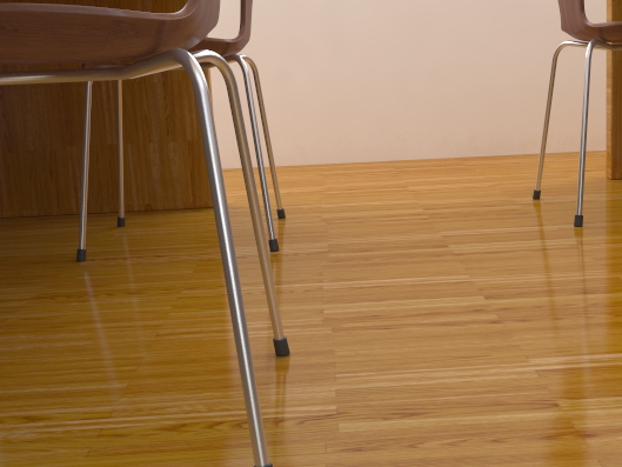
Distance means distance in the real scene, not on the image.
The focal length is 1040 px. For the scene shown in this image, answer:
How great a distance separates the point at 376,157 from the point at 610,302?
2143 millimetres

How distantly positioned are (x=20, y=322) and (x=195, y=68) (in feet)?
2.52

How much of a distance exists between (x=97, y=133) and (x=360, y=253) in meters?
0.95

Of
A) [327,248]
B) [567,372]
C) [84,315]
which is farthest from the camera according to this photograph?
[327,248]

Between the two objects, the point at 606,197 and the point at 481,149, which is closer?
the point at 606,197

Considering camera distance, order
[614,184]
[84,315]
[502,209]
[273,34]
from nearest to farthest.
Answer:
[84,315]
[502,209]
[614,184]
[273,34]

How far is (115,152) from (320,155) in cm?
108

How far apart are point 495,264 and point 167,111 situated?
1112mm

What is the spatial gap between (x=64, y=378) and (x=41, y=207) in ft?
4.73

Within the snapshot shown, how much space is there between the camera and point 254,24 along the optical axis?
347 cm

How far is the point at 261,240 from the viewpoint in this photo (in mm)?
1221

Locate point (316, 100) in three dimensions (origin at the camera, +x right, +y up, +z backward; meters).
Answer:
(0.02, 0.44, -3.51)

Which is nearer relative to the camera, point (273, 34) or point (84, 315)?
point (84, 315)

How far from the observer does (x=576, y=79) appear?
11.4 ft

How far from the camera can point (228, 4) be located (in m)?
3.46

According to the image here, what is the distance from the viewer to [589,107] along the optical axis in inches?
138

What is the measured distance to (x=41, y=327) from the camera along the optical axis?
1482 mm

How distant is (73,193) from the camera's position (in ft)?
8.53

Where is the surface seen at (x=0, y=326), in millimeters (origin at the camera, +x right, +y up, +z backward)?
(-438, -132, -1504)

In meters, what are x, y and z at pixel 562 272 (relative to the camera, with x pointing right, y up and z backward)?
(0.40, -0.06, -1.65)

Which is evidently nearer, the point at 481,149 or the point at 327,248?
the point at 327,248

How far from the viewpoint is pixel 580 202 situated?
6.74ft

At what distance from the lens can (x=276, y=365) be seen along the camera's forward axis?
123cm
